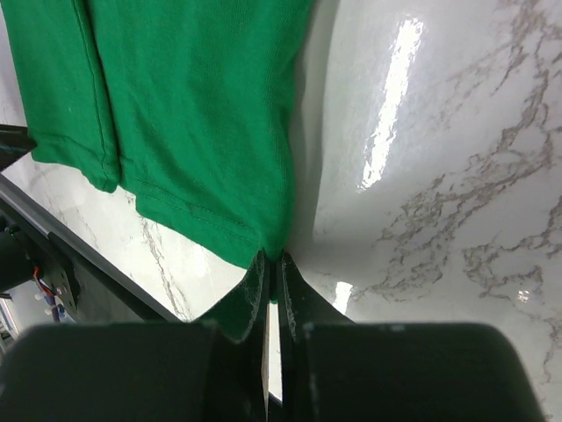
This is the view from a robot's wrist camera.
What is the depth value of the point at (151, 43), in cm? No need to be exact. Looks like 15cm.
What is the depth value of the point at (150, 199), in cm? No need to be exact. Looks like 19cm.
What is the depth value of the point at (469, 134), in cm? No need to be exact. Looks like 9cm.
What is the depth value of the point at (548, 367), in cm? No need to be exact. Looks like 10cm.
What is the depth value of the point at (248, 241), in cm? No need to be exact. Looks like 16cm.
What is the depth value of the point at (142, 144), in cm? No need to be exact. Looks like 18cm.
